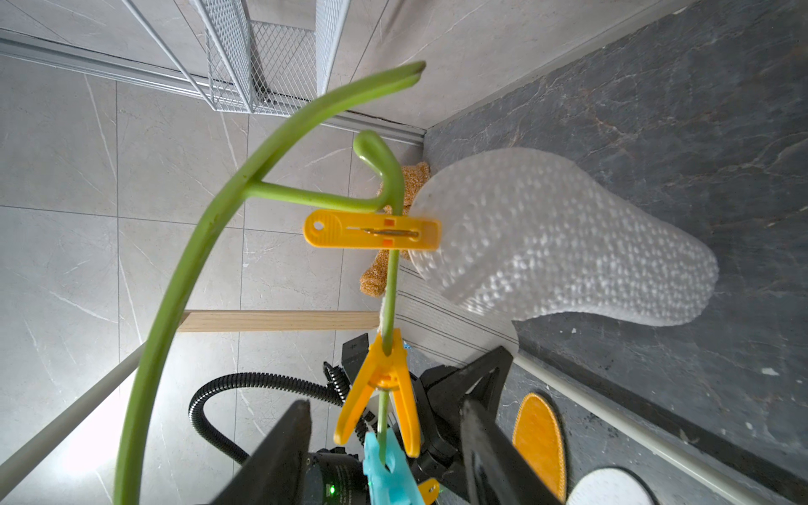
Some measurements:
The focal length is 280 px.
Across and up/down, how far is the dimpled insole at 618,261 from where the TCP is pointing?

Right 4.6 inches / up 0.8 inches.

How much approach distance remains between the fingertips and the yellow clip at 383,372?

About 1.1 inches.

Measured only along the gripper's pointing direction, how far away from the fingertips is the dimpled insole at 618,261?

About 2.6 inches.

